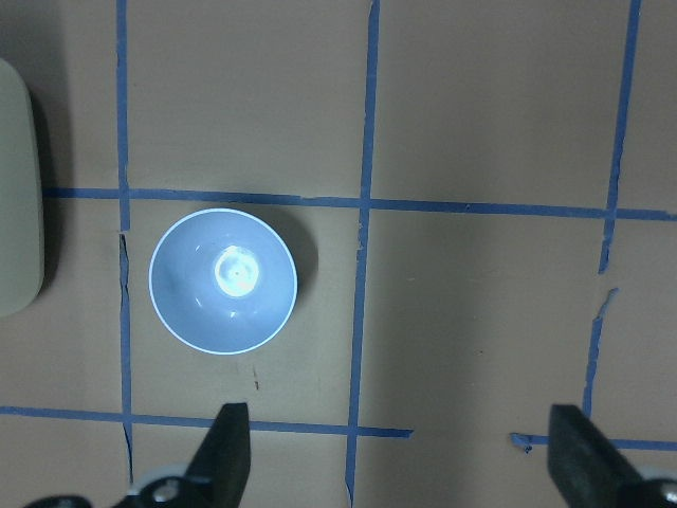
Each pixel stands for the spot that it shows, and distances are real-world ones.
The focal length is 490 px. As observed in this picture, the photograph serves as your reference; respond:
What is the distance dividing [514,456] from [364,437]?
0.160 m

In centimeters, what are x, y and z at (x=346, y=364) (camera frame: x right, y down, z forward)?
(0.6, 11.3, 51.2)

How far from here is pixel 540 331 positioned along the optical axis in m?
0.498

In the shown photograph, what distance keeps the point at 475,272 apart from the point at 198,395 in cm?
31.8

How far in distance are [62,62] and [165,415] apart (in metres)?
0.374

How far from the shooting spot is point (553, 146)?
0.473 meters

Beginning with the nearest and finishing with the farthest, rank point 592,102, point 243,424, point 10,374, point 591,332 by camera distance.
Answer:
point 243,424 → point 592,102 → point 591,332 → point 10,374

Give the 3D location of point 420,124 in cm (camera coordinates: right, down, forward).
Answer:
(7.7, -12.8, 47.5)

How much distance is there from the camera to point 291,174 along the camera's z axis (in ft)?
1.598

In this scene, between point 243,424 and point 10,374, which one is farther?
point 10,374

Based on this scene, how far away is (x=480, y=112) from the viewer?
1.545ft

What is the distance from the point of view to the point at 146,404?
52.7 centimetres

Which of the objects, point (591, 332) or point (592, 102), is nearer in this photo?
point (592, 102)

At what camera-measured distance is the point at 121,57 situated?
18.77 inches

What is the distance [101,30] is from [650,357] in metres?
0.635

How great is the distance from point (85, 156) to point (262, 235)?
7.87 inches

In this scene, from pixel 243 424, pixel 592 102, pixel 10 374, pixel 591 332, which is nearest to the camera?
pixel 243 424

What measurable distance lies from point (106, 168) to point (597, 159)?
48.3 cm

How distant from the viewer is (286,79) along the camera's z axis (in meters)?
0.474

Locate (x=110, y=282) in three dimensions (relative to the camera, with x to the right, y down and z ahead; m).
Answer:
(-0.240, 0.027, 0.510)

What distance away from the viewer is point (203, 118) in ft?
1.582

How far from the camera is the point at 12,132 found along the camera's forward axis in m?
0.447
